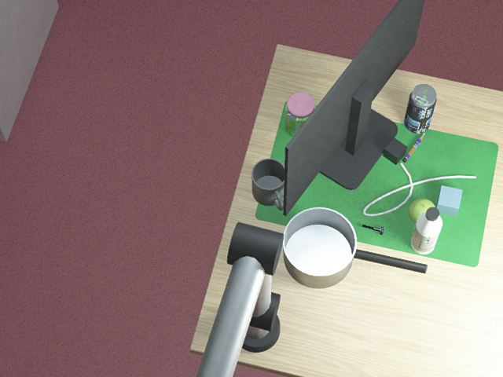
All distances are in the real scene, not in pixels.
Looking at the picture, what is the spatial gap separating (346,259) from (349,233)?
0.221 ft

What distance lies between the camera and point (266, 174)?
2784 mm

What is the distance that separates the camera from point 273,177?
2789mm

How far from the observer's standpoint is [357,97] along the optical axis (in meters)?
2.56

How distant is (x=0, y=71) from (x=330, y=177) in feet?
4.25

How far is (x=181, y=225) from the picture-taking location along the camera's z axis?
3635mm

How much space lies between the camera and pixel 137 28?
3.95 meters

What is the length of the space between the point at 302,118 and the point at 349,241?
317 millimetres

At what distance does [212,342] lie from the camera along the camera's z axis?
2114 millimetres

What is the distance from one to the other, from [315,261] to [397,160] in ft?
1.07

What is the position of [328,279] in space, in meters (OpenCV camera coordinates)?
(0.178, 0.208, 2.614)

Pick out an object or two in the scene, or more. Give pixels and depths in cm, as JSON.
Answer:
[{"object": "monitor", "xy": [346, 112], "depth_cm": 260.2}, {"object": "bottle", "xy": [427, 231], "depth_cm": 258.4}]

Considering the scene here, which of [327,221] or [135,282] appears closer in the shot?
[327,221]

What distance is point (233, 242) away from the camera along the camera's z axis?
216.1 centimetres

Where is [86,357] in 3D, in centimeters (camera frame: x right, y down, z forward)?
(-50.0, 51.5, 345.8)

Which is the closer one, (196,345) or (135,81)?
(196,345)

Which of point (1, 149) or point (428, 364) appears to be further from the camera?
point (1, 149)

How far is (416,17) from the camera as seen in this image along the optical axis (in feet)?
8.81
